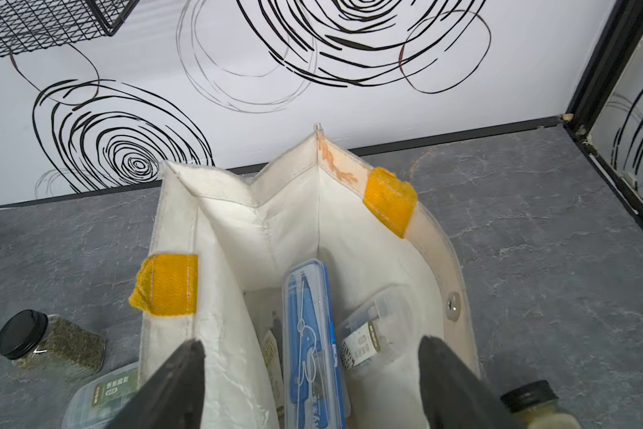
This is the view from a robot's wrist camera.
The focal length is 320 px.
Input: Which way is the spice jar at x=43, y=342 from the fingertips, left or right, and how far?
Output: left: 0.281 m
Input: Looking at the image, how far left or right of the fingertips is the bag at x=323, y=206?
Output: right: 0.008 m
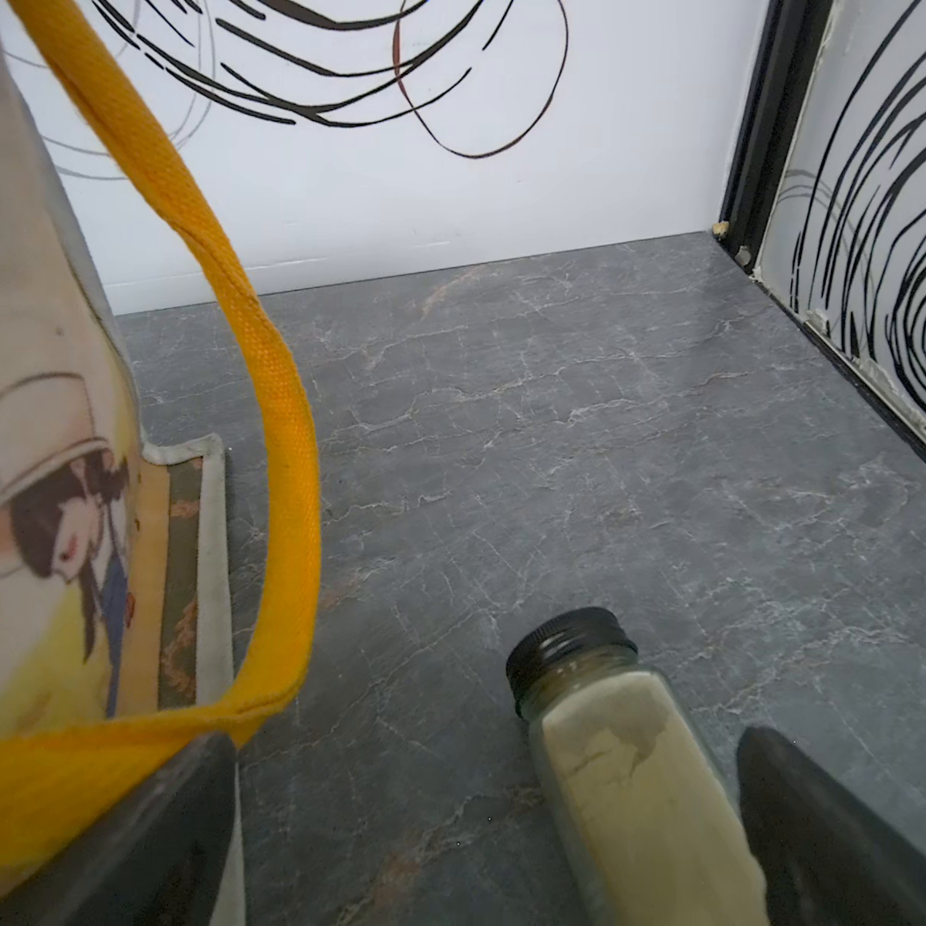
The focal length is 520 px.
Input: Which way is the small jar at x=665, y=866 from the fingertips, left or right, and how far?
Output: right: 0.041 m
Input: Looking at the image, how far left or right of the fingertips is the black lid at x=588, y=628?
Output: right: 0.030 m
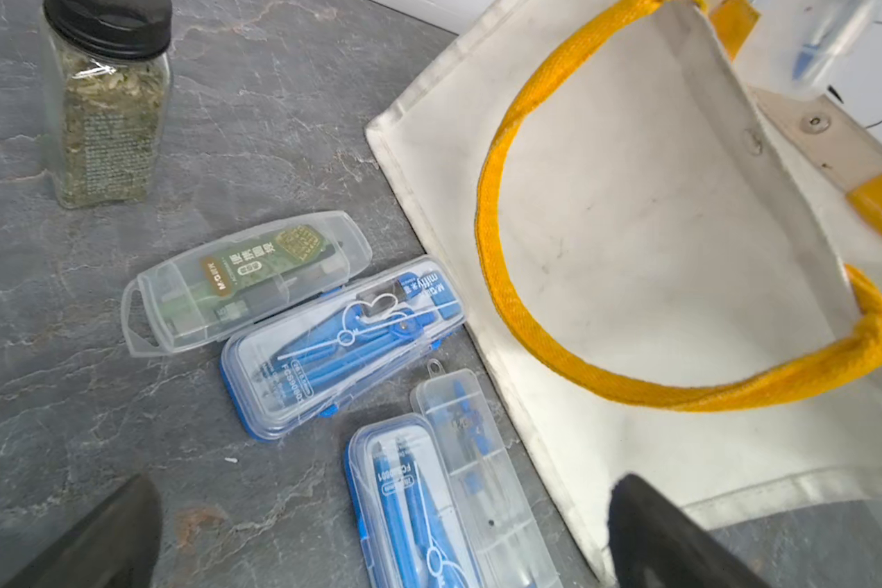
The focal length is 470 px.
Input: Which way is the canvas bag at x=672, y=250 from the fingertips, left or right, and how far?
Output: right: 0.161 m
